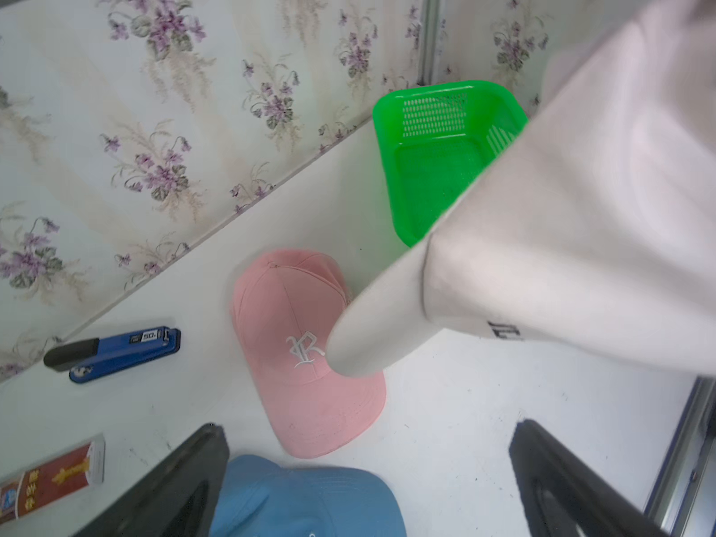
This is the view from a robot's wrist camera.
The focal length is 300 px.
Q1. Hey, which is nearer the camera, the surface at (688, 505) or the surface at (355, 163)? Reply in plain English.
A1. The surface at (688, 505) is the nearer one.

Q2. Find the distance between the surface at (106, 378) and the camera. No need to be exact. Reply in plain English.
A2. Approximately 46 centimeters.

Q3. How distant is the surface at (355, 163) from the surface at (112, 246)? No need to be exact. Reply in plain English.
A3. I'd say 46 centimeters.

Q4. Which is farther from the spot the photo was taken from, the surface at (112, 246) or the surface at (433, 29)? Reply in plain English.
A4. I'd go with the surface at (433, 29).

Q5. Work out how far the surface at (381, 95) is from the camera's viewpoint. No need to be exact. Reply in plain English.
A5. 75 centimeters or so.

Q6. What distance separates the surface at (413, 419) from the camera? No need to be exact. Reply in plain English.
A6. About 39 centimeters.

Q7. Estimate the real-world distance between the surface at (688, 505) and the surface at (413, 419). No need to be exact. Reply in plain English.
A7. Looks like 31 centimeters.

